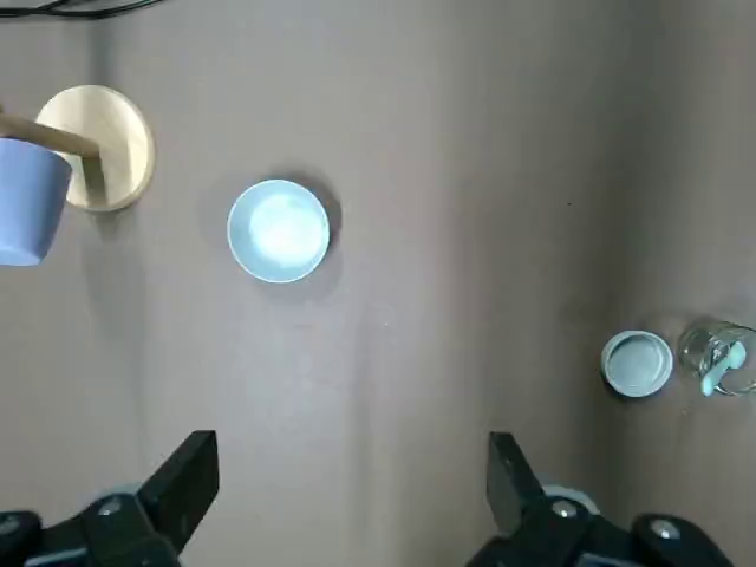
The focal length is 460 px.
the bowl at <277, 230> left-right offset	left by 127 mm
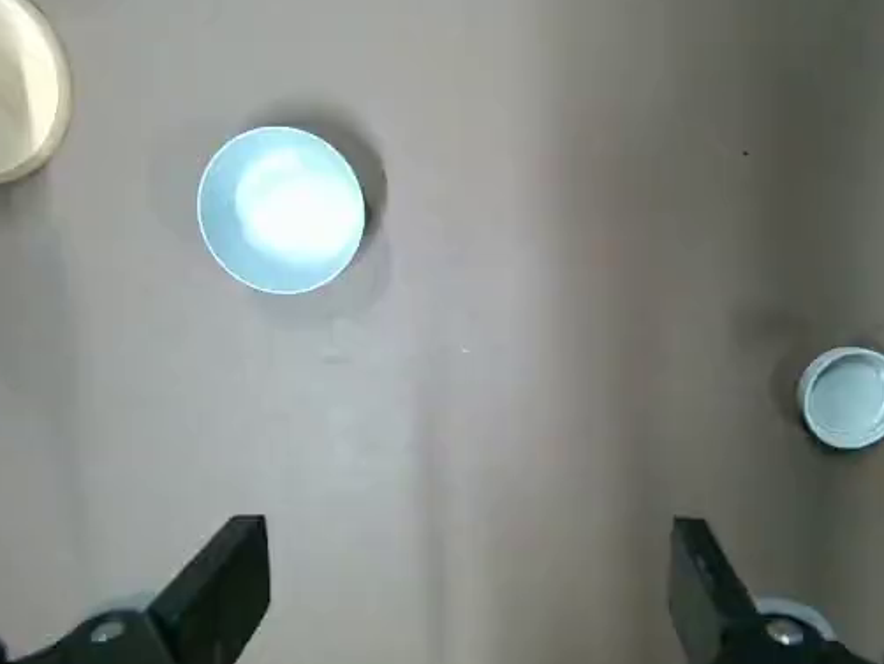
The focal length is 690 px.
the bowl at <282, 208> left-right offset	left by 173 mm
